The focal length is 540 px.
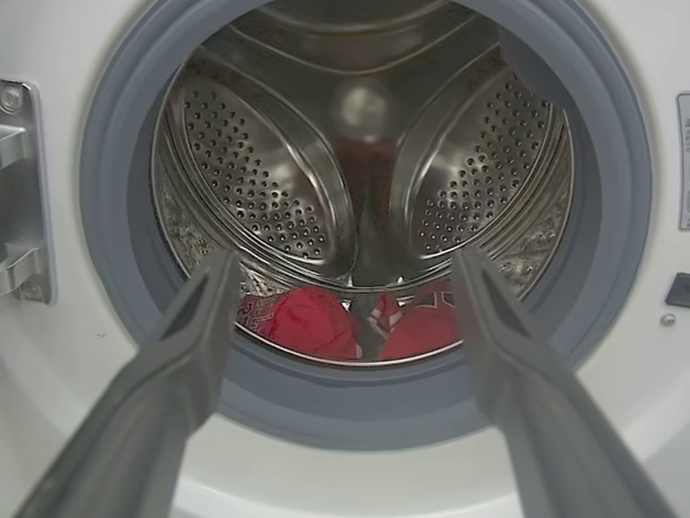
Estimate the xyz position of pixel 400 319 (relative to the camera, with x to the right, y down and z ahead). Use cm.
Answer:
(6.2, 6.8, 61.8)

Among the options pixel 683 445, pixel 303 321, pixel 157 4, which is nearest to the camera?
pixel 157 4

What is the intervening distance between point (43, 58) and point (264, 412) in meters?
0.271

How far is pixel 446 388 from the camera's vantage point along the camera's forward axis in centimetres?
41.9

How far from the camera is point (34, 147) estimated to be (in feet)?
1.038

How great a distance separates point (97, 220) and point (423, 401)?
0.260 metres

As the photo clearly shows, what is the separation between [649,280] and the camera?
1.111ft

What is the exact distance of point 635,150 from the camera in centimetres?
30.0

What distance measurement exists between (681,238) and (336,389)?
0.272m

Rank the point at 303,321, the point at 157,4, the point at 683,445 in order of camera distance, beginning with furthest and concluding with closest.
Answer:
the point at 303,321 > the point at 683,445 > the point at 157,4

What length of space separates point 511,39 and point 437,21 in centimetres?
32.7

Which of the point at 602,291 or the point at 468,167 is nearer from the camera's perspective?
the point at 602,291

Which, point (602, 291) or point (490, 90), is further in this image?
point (490, 90)

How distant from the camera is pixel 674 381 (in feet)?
1.208

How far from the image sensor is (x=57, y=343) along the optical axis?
385 mm

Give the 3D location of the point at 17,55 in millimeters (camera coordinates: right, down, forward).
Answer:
(-182, -113, 296)

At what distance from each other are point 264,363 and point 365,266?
352 mm

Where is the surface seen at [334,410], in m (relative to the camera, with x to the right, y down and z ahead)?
(-0.009, 0.115, 0.417)

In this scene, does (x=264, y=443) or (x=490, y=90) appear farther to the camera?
(x=490, y=90)

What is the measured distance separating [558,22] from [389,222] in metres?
0.497

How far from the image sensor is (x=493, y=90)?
66.7 centimetres

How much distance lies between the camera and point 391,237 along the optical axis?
77.0cm

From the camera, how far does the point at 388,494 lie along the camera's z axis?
0.435 meters
